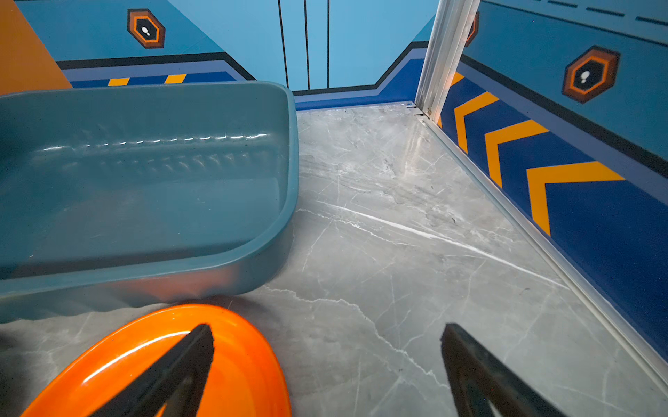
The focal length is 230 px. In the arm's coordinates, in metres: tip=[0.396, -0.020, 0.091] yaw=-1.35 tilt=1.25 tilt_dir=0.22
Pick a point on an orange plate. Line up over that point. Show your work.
Orange plate: pixel (235, 360)
Spot straight below the gripper: (324, 379)
Gap right in the picture ≈ -0.057 m
Gap up in the picture ≈ 0.009 m
Picture right, in the arm's axes = (cos(yaw), sin(yaw)) = (cos(-1.35), sin(-1.35)) = (0.219, -0.976)
Picture up, in the arm's axes = (-sin(yaw), cos(yaw)) = (0.976, 0.219)
Move = gap right × picture right + gap up × picture up = -0.057 × (0.219, -0.976) + 0.009 × (0.976, 0.219) = (-0.004, 0.058) m
Goal = tip + move = (0.396, -0.020) + (-0.004, 0.058) = (0.392, 0.038) m
Length of the move = √((-0.004)² + 0.058²) = 0.058 m
Lined up to begin with (within 0.02 m)? 0.058 ≥ 0.02, so no
